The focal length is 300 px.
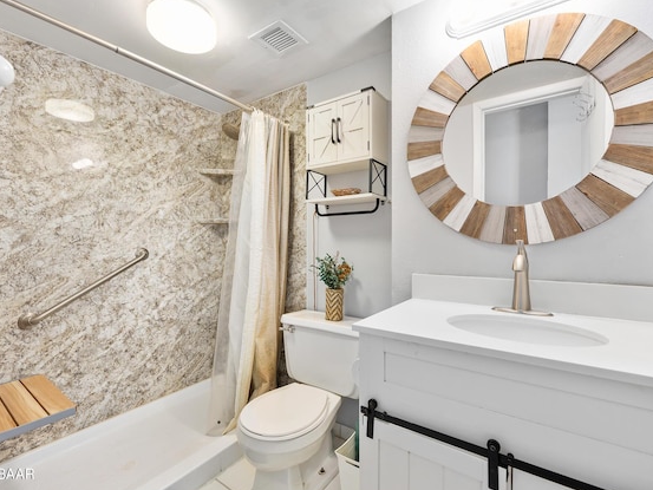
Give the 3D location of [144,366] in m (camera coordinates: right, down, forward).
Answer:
(-1.16, 0.78, 1.88)

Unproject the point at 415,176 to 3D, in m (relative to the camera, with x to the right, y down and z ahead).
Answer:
(0.38, -0.30, 1.30)

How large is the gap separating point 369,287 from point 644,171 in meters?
1.14

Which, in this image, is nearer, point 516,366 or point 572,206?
point 516,366

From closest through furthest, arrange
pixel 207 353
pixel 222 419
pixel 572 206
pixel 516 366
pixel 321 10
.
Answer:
pixel 516 366 < pixel 572 206 < pixel 321 10 < pixel 222 419 < pixel 207 353

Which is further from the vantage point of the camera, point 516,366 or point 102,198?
point 102,198

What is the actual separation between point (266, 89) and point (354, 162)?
3.14 feet

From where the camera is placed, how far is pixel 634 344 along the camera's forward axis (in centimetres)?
73

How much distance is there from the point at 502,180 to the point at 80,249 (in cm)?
211

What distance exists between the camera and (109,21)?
1.39 m

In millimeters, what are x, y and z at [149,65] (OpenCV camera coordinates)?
(-801, -811, 1328)

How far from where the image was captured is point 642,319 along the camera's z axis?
0.92 m

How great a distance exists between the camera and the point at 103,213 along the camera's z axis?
5.68 ft

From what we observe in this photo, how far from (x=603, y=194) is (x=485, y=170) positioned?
353mm

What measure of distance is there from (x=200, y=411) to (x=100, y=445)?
0.53 metres

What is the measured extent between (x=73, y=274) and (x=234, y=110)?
1.55 metres

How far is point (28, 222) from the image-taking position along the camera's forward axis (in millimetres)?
1467

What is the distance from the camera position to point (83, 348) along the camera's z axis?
1630 millimetres

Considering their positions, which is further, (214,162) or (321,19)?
(214,162)

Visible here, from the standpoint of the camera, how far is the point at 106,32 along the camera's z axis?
146cm

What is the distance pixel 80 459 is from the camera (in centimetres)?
149

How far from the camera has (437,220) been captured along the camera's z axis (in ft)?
4.14

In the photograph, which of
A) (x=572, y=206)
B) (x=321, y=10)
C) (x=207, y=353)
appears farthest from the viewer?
(x=207, y=353)
